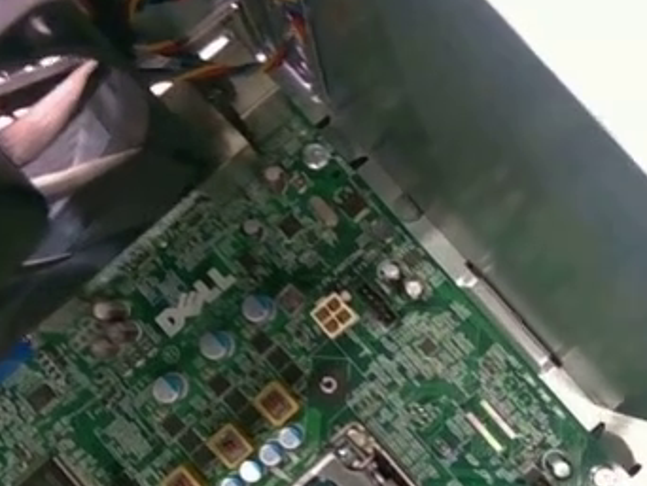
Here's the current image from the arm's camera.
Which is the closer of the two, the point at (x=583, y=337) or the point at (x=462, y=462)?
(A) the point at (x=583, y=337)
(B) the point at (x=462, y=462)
(A)
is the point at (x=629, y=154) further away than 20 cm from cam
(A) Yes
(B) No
(B)
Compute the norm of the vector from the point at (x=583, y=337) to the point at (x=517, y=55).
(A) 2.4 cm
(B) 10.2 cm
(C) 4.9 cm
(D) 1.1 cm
(B)
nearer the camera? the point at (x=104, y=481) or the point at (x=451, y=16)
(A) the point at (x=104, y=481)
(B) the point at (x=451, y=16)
(B)
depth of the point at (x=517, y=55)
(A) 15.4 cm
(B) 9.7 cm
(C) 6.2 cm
(B)
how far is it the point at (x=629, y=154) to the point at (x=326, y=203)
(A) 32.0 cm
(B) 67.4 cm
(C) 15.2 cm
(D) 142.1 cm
(C)
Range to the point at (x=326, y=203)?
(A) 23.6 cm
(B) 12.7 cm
(A)
